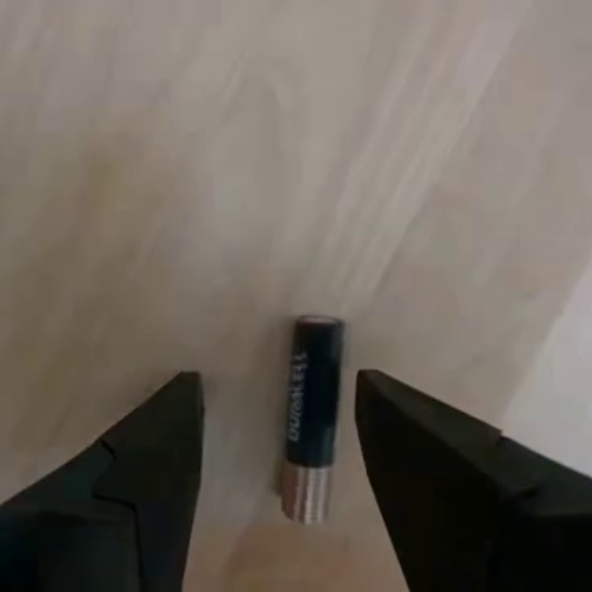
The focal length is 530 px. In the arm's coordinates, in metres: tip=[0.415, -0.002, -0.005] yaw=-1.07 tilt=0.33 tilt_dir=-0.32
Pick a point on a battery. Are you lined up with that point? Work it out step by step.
Battery: pixel (318, 331)
Going straight down, the gripper lands at: (277, 388)
Gap right in the picture ≈ 0.003 m
Gap up in the picture ≈ 0.014 m
Picture right, in the arm's axes = (cos(yaw), sin(yaw)) = (cos(-1.07), sin(-1.07)) = (0.480, -0.877)
Picture up, in the arm's axes = (-sin(yaw), cos(yaw)) = (0.877, 0.480)
Move = gap right · picture right + gap up · picture up = 0.003 · (0.480, -0.877) + 0.014 · (0.877, 0.480) = (0.014, 0.004) m
New position = tip + move = (0.415, -0.002) + (0.014, 0.004) = (0.429, 0.002) m
Distance to move = √(0.014² + 0.004²) = 0.015 m
Lined up (within 0.02 m)? 0.015 < 0.02, so yes
